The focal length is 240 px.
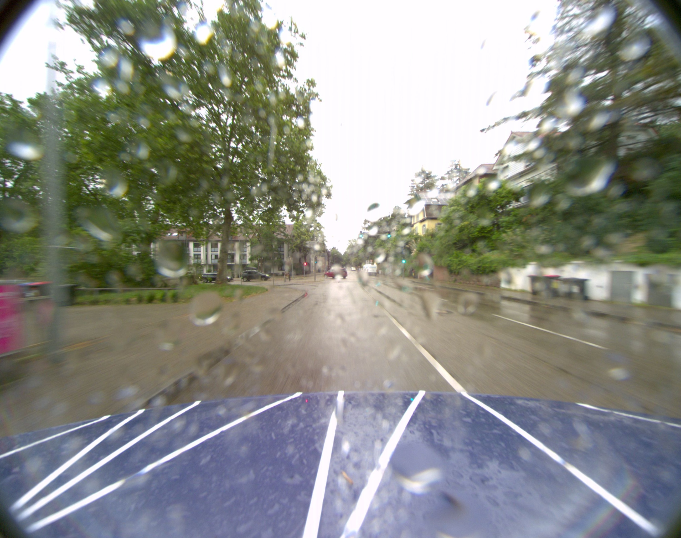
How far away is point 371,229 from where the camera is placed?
7077cm

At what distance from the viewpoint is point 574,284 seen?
1036 cm

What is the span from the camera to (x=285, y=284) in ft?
87.4

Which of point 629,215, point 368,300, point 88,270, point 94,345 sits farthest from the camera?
point 629,215

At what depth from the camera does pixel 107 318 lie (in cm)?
783

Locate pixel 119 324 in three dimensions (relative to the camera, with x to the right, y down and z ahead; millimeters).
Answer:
(-6374, 1526, 6863)

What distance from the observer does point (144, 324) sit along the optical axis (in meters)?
6.96

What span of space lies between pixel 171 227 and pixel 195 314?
680 inches

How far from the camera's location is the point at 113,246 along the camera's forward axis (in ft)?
48.9

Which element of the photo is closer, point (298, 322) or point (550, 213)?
point (298, 322)

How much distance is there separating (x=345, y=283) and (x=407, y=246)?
67.6ft

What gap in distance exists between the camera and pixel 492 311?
16.2m

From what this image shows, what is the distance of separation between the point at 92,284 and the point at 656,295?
24.6 meters

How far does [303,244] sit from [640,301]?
168ft

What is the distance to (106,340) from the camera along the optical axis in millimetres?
5272

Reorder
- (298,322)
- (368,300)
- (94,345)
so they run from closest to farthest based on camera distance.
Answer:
(94,345)
(298,322)
(368,300)

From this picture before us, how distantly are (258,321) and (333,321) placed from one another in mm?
2386

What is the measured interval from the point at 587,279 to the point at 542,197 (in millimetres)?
8759

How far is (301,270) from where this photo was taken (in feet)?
189

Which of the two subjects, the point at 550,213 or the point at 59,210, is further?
the point at 59,210

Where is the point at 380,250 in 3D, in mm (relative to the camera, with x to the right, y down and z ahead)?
(8729, -4771, 54198)

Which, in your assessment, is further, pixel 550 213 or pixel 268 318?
pixel 550 213

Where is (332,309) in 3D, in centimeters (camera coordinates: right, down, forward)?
(-36, 149, 945)
